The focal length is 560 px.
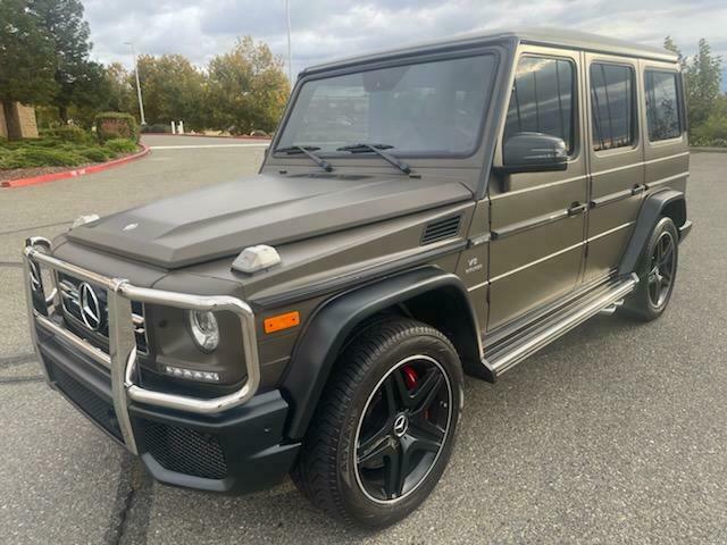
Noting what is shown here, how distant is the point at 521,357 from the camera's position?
2822 mm

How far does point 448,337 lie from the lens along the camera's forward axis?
8.77 feet

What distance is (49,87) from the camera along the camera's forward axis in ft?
67.2

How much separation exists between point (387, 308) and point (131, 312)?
1.02 m

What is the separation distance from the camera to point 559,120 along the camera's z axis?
127 inches

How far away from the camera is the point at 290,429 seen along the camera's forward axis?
195 cm

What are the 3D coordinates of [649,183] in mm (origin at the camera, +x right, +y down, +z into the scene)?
(2121, -662, 4133)

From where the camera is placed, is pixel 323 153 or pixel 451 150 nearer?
pixel 451 150

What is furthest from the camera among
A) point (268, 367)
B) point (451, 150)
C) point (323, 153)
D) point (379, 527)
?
point (323, 153)

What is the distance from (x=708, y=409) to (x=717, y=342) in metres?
1.11

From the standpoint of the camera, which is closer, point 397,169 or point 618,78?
point 397,169

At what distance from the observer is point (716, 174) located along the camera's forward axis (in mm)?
14008

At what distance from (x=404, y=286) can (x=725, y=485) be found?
5.72 feet

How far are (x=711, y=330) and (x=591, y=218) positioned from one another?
1.64 meters

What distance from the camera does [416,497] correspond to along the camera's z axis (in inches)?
94.4

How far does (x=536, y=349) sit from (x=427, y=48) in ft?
5.62

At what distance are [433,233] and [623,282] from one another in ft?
6.90

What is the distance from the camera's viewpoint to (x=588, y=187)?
3.41m

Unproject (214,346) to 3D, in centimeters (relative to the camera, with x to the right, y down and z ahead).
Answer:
(-50, 25, 186)

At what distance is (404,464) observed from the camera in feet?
7.80

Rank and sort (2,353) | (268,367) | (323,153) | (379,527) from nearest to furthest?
(268,367), (379,527), (323,153), (2,353)

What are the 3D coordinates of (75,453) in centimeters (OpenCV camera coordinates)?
(-149, 93, 287)

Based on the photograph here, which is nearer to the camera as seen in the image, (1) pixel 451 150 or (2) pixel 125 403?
(2) pixel 125 403
